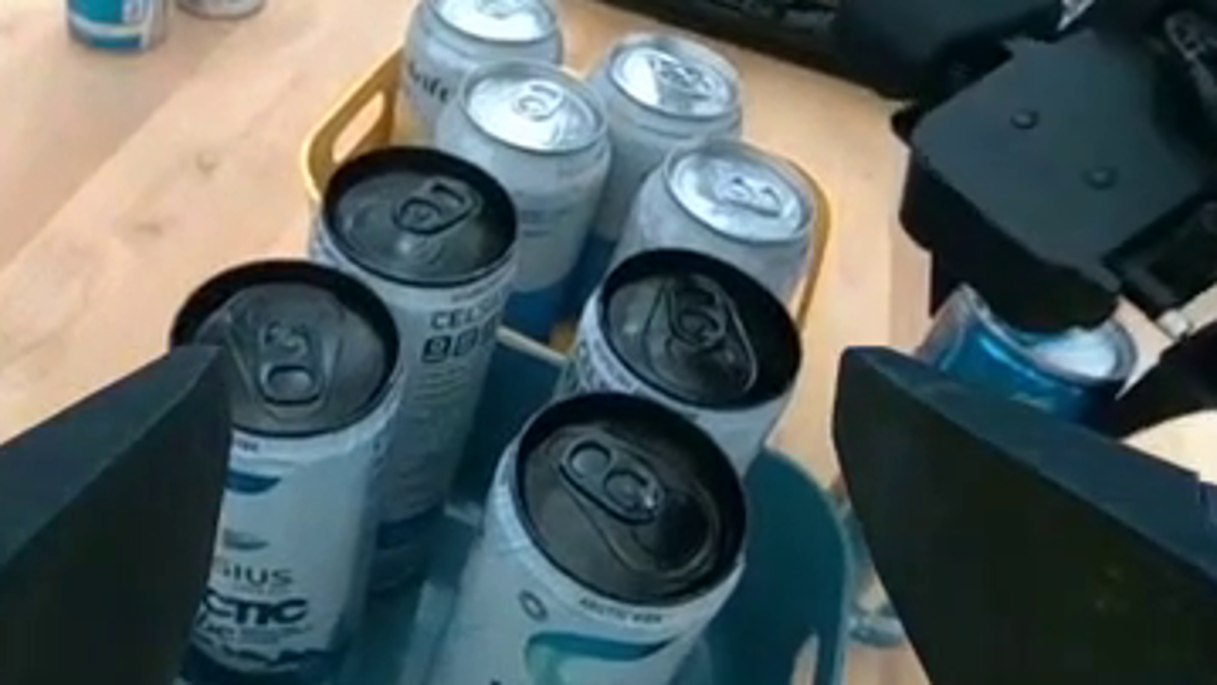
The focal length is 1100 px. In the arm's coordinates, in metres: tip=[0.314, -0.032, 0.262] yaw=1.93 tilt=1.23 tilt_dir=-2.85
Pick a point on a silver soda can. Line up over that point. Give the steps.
Silver soda can: at (601, 571)
Where the gripper would land: below the image
Error right in the image: about 0.042 m
Error up in the image: about 0.056 m
Image right, in the arm's axes = (cos(yaw), sin(yaw)) = (cos(1.93), sin(1.93)) = (-0.352, 0.936)
Image up, in the arm's axes = (-sin(yaw), cos(yaw)) = (-0.936, -0.352)
Move = error right * image right + error up * image up = 0.042 * (-0.352, 0.936) + 0.056 * (-0.936, -0.352) = (-0.067, 0.020) m
Goal = tip + move = (0.314, -0.032) + (-0.067, 0.020) = (0.247, -0.012) m
Distance to move = sqrt((-0.067)^2 + 0.020^2) = 0.070 m
Lined up before moving (within 0.02 m)? 0.070 >= 0.02, so no
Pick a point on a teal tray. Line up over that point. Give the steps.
Teal tray: at (784, 622)
Where the gripper would land: below the image
Error right in the image: about 0.137 m
Error up in the image: about 0.112 m
Image right, in the arm's axes = (cos(yaw), sin(yaw)) = (cos(1.93), sin(1.93)) = (-0.352, 0.936)
Image up, in the arm's axes = (-sin(yaw), cos(yaw)) = (-0.936, -0.352)
Move = error right * image right + error up * image up = 0.137 * (-0.352, 0.936) + 0.112 * (-0.936, -0.352) = (-0.153, 0.089) m
Goal = tip + move = (0.314, -0.032) + (-0.153, 0.089) = (0.161, 0.057) m
Distance to move = sqrt((-0.153)^2 + 0.089^2) = 0.177 m
Lined up before moving (within 0.02 m)? 0.177 >= 0.02, so no
